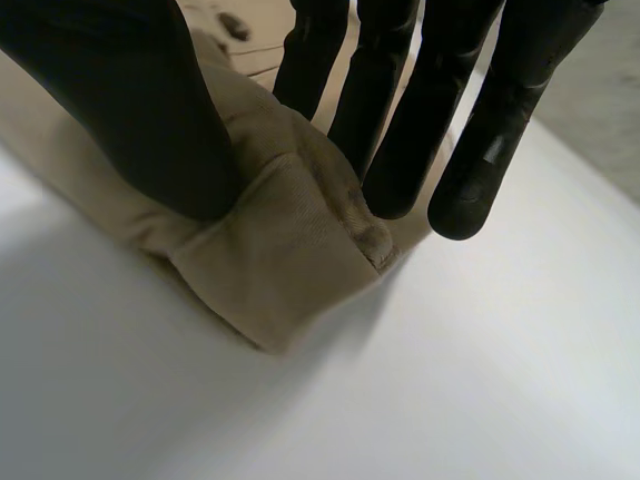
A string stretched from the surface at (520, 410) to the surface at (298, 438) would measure 5.1 inches.
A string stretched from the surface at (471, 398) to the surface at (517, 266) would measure 4.4 inches.
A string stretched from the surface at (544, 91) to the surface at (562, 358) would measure 18.0 inches.
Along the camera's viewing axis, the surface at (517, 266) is 11.5 inches out.
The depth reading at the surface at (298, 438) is 6.5 inches.
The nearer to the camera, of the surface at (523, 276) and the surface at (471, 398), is the surface at (471, 398).
